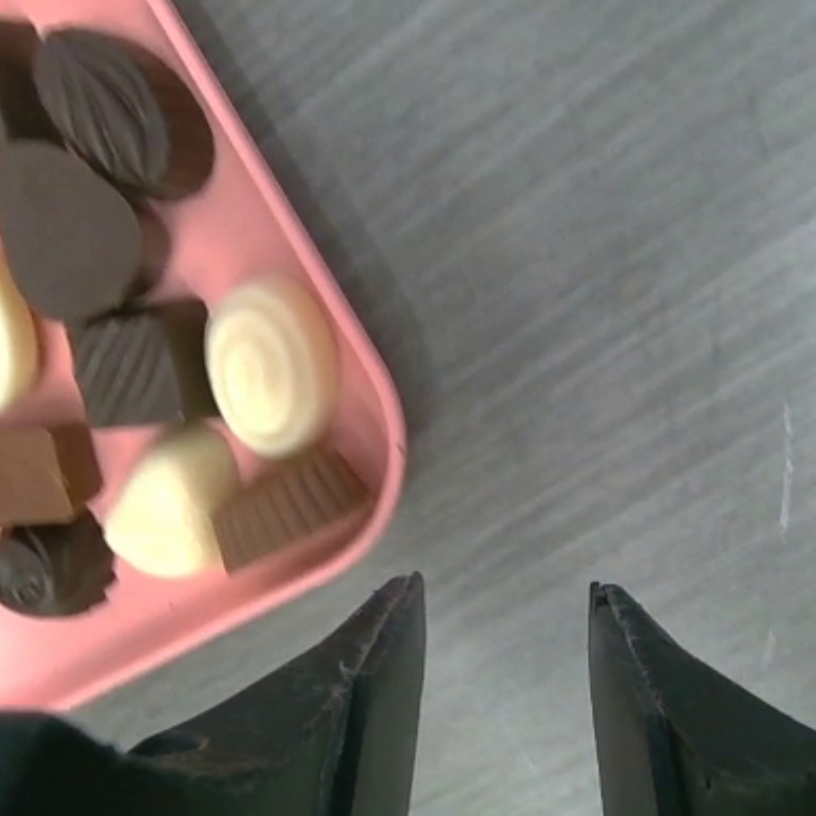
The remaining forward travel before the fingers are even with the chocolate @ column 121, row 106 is 7.3 centimetres.
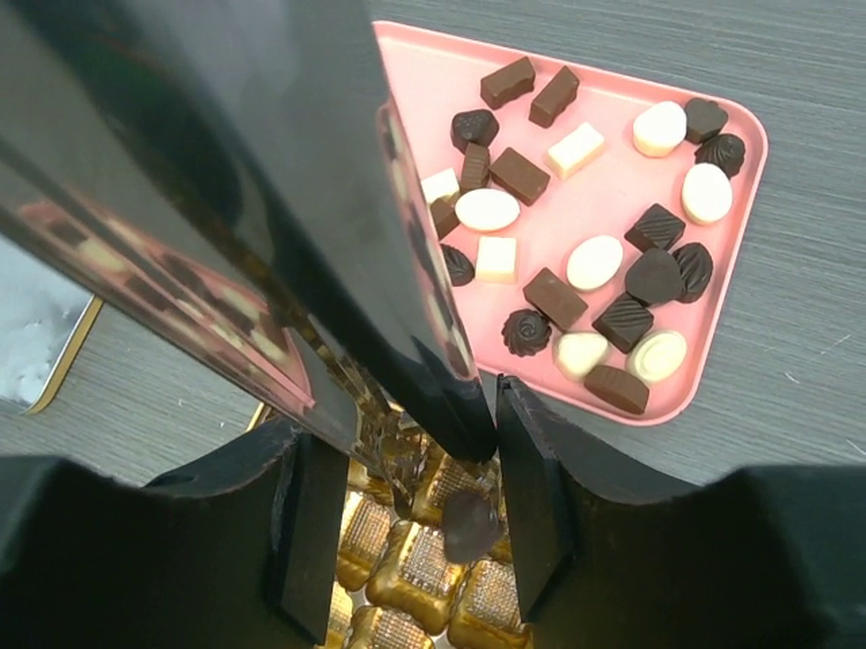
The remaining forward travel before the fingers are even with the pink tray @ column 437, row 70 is 30.6 centimetres.
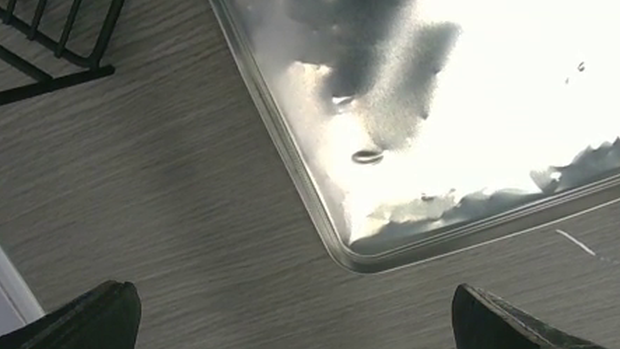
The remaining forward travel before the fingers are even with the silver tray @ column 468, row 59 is 13.7 centimetres.
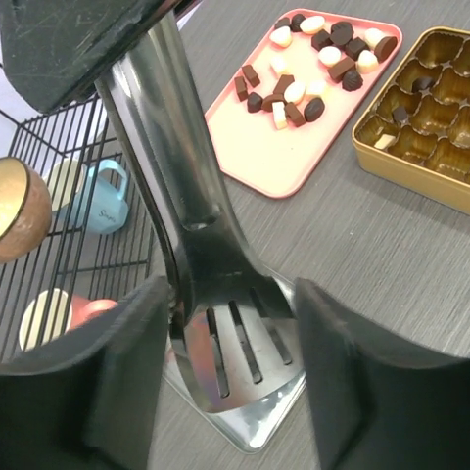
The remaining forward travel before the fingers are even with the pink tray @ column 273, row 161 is 34.7 centimetres.
